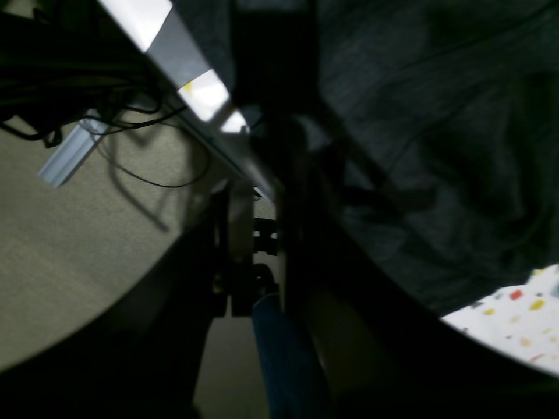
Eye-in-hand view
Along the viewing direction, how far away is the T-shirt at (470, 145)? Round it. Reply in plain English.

Roughly 8 inches from the viewpoint.

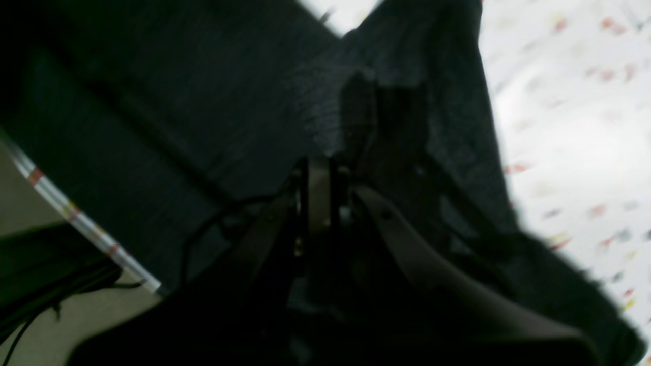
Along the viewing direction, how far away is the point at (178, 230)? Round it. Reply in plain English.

Roughly 7 inches from the viewpoint.

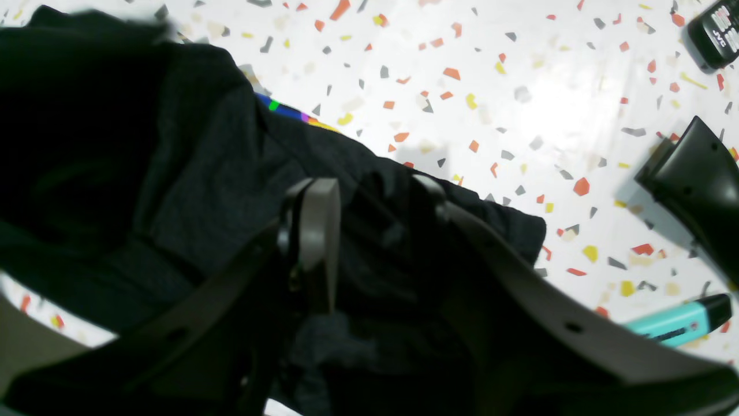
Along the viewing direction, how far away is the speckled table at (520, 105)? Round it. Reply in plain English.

Roughly 10 inches from the viewpoint.

